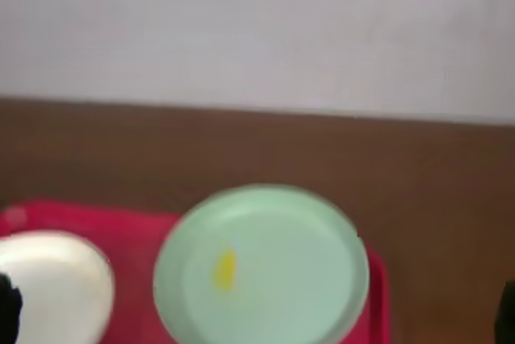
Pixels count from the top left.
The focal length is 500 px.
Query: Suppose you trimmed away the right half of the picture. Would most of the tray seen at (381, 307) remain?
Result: No
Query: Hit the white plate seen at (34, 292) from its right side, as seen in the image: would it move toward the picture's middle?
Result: No
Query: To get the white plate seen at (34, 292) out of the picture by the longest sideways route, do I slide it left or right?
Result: Right
